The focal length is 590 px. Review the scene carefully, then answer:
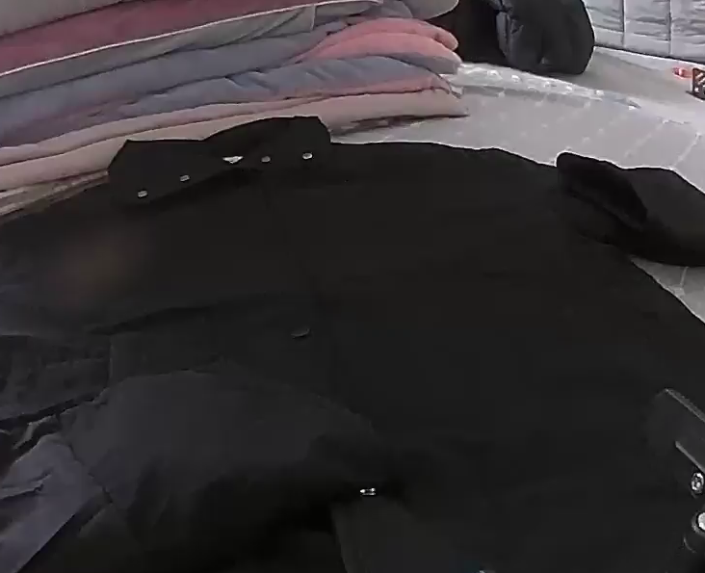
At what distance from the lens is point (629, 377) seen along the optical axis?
0.377 metres

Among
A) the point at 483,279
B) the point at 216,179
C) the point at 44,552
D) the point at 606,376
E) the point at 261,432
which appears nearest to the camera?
the point at 44,552

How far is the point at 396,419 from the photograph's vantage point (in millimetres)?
344

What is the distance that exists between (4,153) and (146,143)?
0.626ft

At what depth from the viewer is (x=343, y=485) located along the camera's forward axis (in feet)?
0.904

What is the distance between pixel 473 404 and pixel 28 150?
63.6 cm

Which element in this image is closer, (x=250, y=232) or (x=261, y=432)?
(x=261, y=432)

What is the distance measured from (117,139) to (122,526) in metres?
0.600

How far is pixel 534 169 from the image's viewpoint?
26.43 inches

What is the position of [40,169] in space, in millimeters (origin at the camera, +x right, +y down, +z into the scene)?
(-383, -166, 678)

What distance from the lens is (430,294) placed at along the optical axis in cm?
45.6

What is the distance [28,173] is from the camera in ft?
2.202

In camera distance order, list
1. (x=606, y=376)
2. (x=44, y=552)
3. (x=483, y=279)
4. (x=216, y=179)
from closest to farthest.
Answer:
(x=44, y=552) → (x=606, y=376) → (x=483, y=279) → (x=216, y=179)

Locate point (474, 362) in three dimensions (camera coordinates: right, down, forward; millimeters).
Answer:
(82, 47, 389)

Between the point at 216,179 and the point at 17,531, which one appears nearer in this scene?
the point at 17,531

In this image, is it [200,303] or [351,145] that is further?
[351,145]

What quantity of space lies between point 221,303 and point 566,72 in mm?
1191

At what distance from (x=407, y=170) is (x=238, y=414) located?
423 millimetres

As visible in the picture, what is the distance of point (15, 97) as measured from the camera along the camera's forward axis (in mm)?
668

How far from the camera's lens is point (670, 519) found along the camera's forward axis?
0.905 ft

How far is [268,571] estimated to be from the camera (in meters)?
0.248

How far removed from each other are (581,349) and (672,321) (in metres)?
0.107

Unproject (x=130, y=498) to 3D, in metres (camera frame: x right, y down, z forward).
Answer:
(-0.103, 0.098, 0.251)
